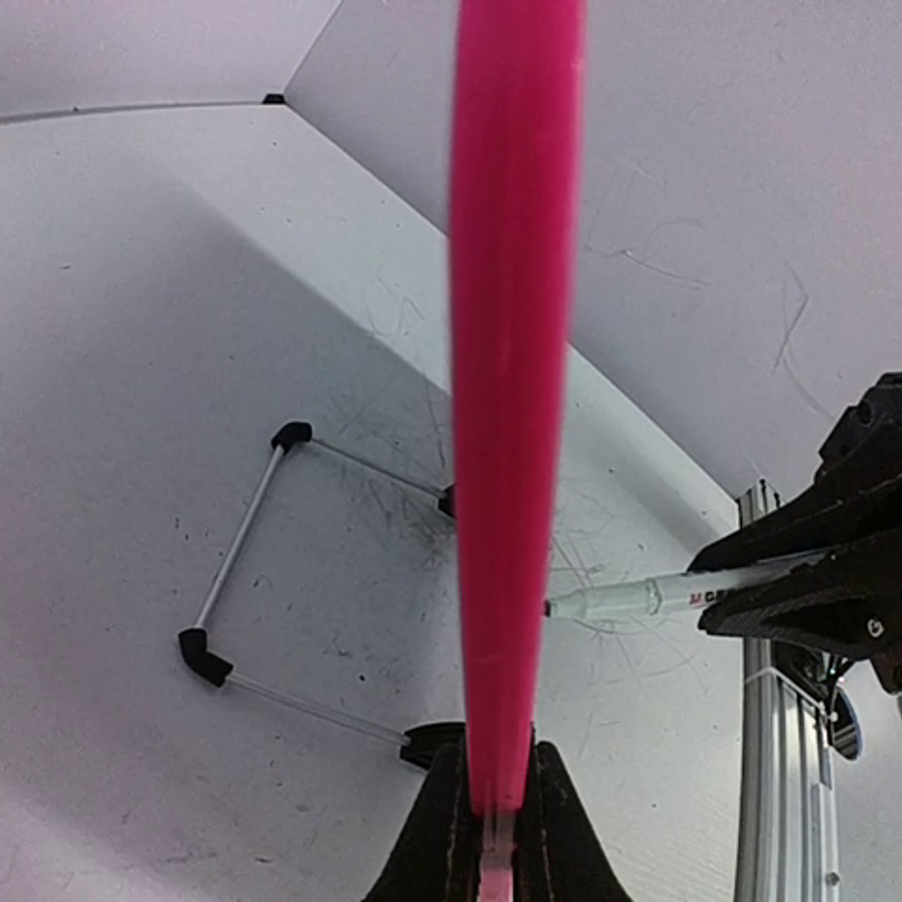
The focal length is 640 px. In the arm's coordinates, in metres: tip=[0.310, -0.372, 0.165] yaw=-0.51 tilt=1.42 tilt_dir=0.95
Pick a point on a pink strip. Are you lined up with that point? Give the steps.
Pink strip: pixel (515, 132)
Going straight down, the gripper lands at: (234, 891)
Gap right in the image ≈ -0.054 m (measured in the arm's xy plane; from this camera angle, the point appears right of the landing spot)
Gap up in the image ≈ -0.011 m (measured in the arm's xy plane; from this camera angle, the point appears above the landing spot)
Image right, in the arm's axes = (cos(yaw), sin(yaw)) = (cos(-0.51), sin(-0.51)) = (0.873, -0.488)
Image up, in the arm's axes = (-sin(yaw), cos(yaw)) = (0.488, 0.873)
Move = gap right × image right + gap up × image up = -0.054 × (0.873, -0.488) + (-0.011) × (0.488, 0.873) = (-0.053, 0.017) m
Goal = tip + move = (0.310, -0.372) + (-0.053, 0.017) = (0.257, -0.355) m
Length of the move = √((-0.053)² + 0.017²) = 0.056 m
Lined up (within 0.02 m)? 0.056 ≥ 0.02, so no
